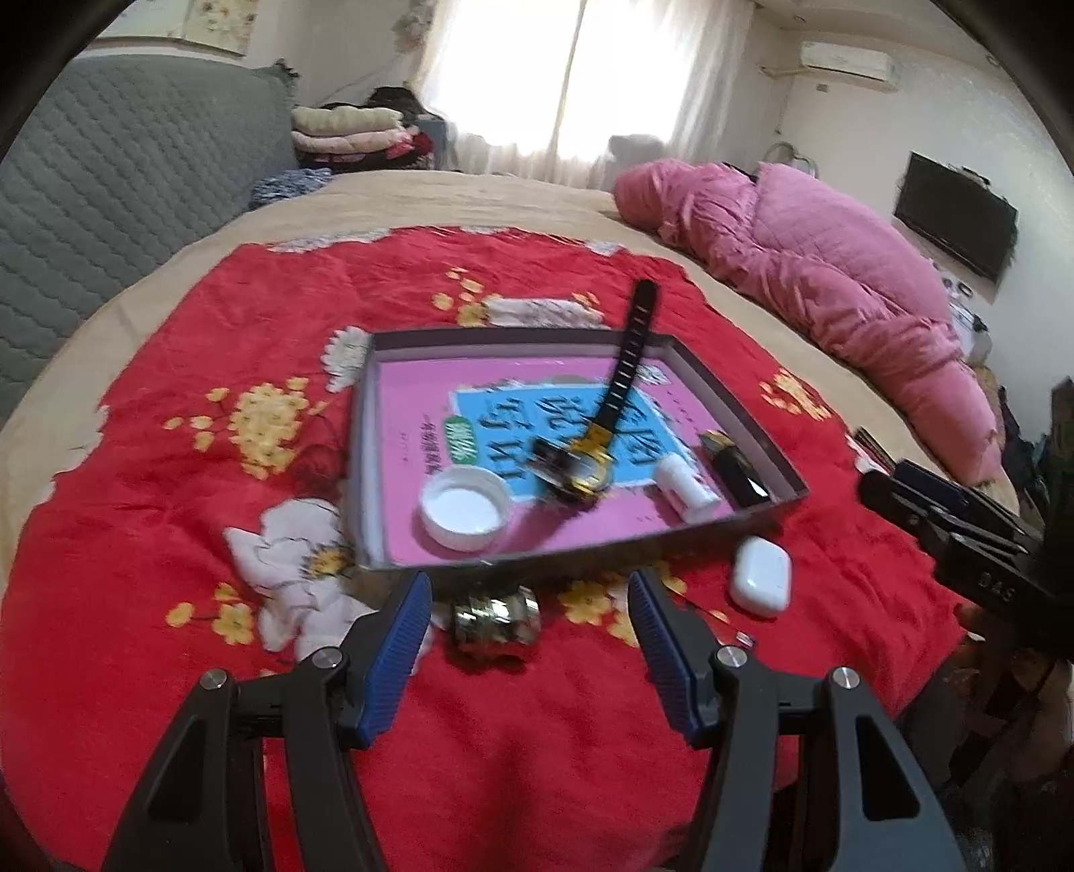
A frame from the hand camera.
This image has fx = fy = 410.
Input: Horizontally in the camera view, the space between the brass knob and the small white bottle at (685, 487) lies on which side of the small white bottle at (685, 487), right or left?
Output: Left.
Input: Would a right-to-left scan of this photo reach the small white bottle at (685, 487) before the brass knob?
Output: Yes.
Input: If this photo were flipped left-to-right, would the black lighter appear to the right or left of the white lid?
Output: Left.
Input: If this image were projected onto a thin screen and watched from behind the screen, would the black lighter appear to the right or left of the white lid?
Output: Left.
Input: Suppose a haze effect is added that grows stronger toward the bottom of the picture; which of the black lighter or the brass knob looks hazier?
Output: The brass knob.
